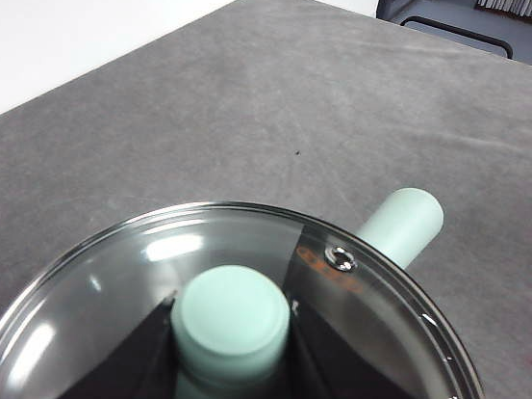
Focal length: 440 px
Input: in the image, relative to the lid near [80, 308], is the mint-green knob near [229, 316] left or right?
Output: right
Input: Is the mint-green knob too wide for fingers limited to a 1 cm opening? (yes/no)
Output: Yes.
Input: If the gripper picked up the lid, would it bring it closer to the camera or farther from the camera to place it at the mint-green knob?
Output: closer
